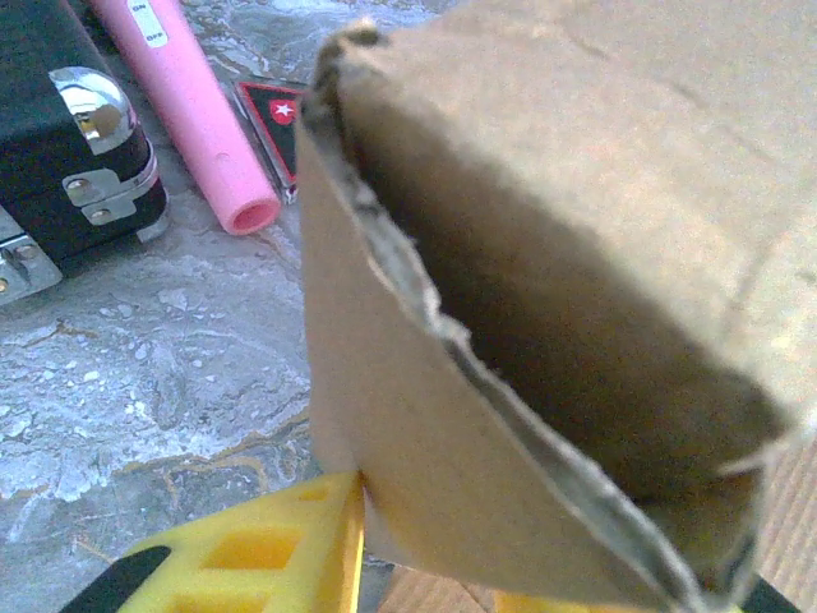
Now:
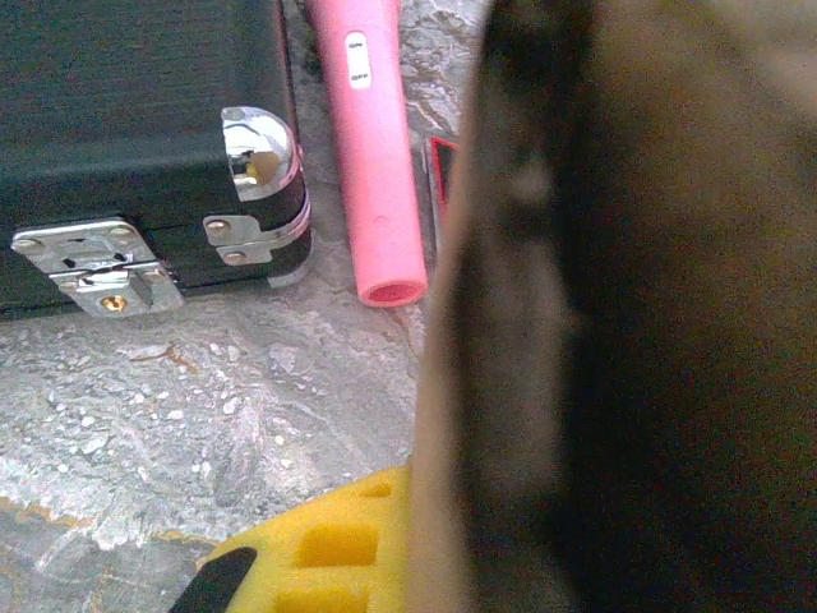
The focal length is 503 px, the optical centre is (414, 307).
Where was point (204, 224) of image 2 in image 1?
[64, 185]
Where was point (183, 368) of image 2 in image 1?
[81, 337]
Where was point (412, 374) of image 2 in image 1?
[292, 278]
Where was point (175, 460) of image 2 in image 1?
[108, 410]
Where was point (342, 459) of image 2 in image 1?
[257, 358]
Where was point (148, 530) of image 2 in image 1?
[108, 471]
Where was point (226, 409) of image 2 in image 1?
[138, 355]
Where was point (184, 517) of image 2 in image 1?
[136, 450]
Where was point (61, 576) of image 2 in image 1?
[39, 536]
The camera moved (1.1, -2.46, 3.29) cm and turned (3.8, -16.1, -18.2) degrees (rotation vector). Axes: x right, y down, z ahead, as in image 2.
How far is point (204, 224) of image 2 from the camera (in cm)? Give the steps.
Match in image 1: (64, 185)
Lens distortion: small
Without the rotation = (64, 185) rotated by (-3.8, 16.1, 18.2) degrees = (286, 164)
Parallax in x = 286 − 204 = 82 px
Pixels from centre = 286 − 414 = -128 px
Depth = (focal length × move right − pixels from centre × move ahead) / parallax = (503 × 1.1 − (-128) × 3.29) / 82 = (553.3 − (-421.12)) / 82 = 974.42 / 82 = 11.9 cm
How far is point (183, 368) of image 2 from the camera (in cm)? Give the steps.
Match in image 1: (81, 337)
Lens distortion: small
Without the rotation = (81, 337) rotated by (-3.8, 16.1, 18.2) degrees = (256, 292)
Parallax in y = 292 − 368 = -76 px
Pixels from centre = 292 − 307 = -15 px
Depth = (focal length × move down − pixels from centre × move ahead) / parallax = (503 × (-2.46) − (-15) × 3.29) / (-76) = (-1237.38 − (-49.35)) / (-76) = -1188.03 / (-76) = 15.6 cm
